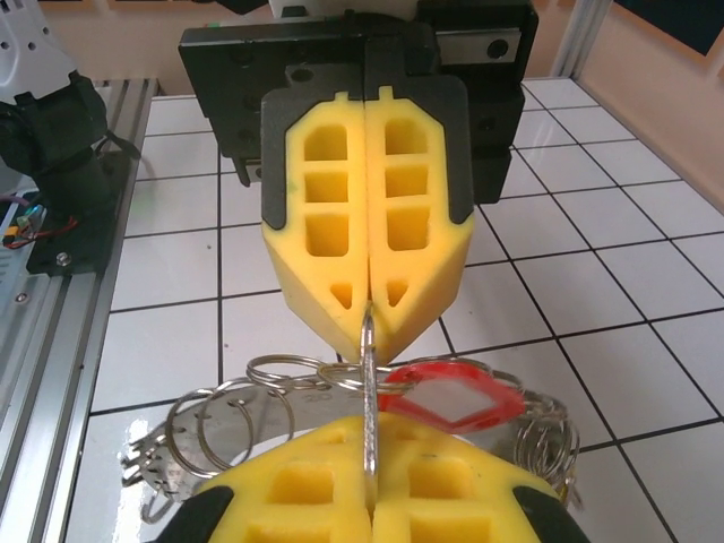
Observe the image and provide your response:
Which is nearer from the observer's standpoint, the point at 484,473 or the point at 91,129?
the point at 484,473

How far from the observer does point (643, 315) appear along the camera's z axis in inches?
17.12

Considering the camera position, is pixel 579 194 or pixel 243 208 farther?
pixel 579 194

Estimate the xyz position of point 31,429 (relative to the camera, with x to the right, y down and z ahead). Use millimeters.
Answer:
(-248, 115, 331)

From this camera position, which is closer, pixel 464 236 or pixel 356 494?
pixel 356 494

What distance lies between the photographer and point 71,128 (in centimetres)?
40.4

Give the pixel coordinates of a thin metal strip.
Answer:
[368,373]

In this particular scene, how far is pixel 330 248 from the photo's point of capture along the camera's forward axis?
0.111m

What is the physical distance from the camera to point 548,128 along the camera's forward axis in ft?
2.169

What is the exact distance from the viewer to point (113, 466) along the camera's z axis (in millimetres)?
316

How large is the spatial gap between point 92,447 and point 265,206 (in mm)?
314

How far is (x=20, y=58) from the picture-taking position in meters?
0.351

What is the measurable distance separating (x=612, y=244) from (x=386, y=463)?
1.691 ft

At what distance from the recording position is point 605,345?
1.336 ft

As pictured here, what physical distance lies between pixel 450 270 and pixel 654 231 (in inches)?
20.67

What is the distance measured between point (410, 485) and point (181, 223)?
474 millimetres

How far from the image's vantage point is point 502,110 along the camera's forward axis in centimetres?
14.5

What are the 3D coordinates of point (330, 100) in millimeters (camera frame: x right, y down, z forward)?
(-8, -45, 113)
